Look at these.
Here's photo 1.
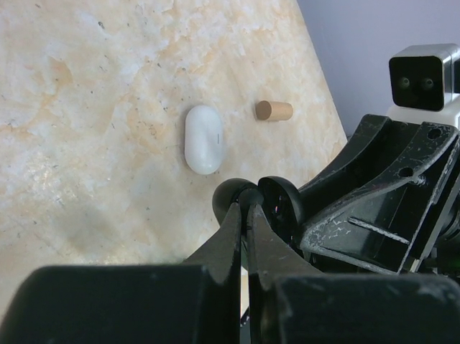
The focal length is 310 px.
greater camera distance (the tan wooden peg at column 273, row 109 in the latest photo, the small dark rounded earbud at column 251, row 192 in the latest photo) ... the tan wooden peg
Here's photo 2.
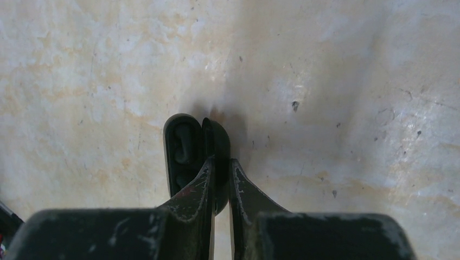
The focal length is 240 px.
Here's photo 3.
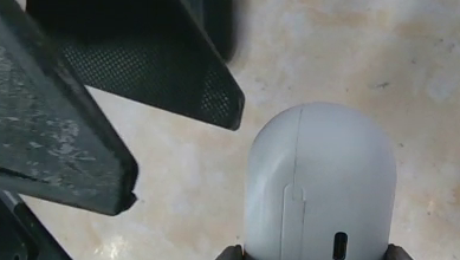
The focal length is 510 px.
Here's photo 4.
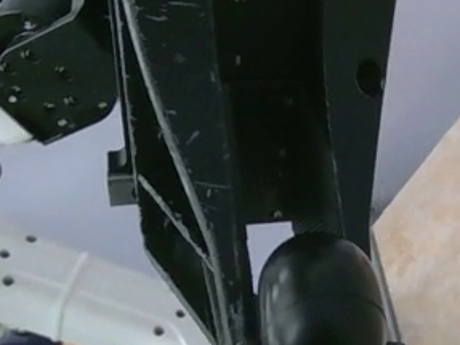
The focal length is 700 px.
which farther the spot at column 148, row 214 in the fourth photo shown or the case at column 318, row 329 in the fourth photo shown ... the spot at column 148, row 214 in the fourth photo shown
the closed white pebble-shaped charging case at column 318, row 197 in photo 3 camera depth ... 12.3 centimetres
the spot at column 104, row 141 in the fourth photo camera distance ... 77.2 centimetres
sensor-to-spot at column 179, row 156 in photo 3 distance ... 34.7 centimetres
